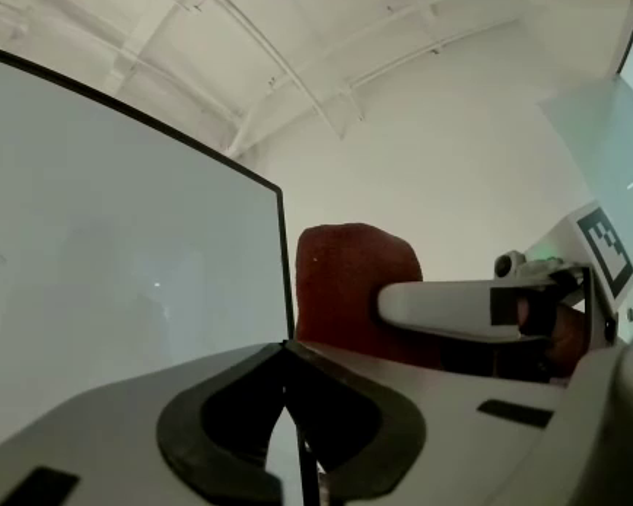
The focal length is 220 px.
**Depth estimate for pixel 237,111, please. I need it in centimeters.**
Approx. 213.6 cm.

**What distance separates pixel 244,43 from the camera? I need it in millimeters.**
Approx. 1426 mm.

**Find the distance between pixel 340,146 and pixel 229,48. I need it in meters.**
Approx. 1.423 m.

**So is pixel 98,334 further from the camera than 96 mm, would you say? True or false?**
True.

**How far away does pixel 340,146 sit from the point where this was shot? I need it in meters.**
Approx. 1.993 m.

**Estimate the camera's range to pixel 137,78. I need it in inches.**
Approx. 53.9 in.

